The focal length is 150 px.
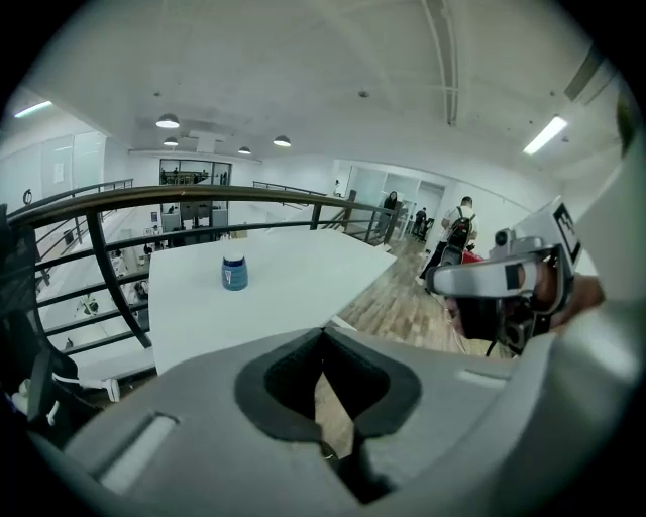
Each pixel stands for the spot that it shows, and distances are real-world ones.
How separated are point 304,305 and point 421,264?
4180 mm

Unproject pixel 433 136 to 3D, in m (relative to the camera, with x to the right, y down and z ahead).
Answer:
(2.553, -2.782, 2.529)

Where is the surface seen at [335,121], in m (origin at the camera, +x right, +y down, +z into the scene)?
(0.347, -3.828, 3.489)

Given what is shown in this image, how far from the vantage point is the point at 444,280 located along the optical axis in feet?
0.353

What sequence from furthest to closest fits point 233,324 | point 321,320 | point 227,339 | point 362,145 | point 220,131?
point 220,131 > point 362,145 > point 321,320 > point 233,324 > point 227,339

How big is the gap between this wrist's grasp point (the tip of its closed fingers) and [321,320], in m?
0.297

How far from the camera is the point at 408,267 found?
3.253 m

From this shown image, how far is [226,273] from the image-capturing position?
1.261 feet

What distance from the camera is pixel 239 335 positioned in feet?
0.941

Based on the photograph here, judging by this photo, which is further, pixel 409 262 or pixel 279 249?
pixel 409 262

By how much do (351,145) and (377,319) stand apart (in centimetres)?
432.8

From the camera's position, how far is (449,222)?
2576mm

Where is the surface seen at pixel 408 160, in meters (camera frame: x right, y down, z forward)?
(2.062, -2.349, 3.068)

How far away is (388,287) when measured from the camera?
228.6 centimetres

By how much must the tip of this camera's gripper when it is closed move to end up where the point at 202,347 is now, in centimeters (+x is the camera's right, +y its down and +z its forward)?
(-25.0, 13.0, 12.1)

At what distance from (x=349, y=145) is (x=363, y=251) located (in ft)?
13.580

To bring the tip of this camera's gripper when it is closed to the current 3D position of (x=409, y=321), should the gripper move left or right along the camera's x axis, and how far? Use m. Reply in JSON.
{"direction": "right", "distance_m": 1.053}

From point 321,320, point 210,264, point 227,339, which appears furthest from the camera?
point 210,264

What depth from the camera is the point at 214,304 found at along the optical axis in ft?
1.113

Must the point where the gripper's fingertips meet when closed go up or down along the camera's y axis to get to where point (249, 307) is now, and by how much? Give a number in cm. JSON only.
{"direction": "down", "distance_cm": 8.1}

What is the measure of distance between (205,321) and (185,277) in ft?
0.680

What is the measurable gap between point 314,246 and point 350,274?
11.75 inches

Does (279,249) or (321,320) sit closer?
(321,320)

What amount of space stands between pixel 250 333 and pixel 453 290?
363 mm

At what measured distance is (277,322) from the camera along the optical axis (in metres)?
0.346

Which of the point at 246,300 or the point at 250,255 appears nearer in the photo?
the point at 246,300

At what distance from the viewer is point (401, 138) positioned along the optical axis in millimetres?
2945
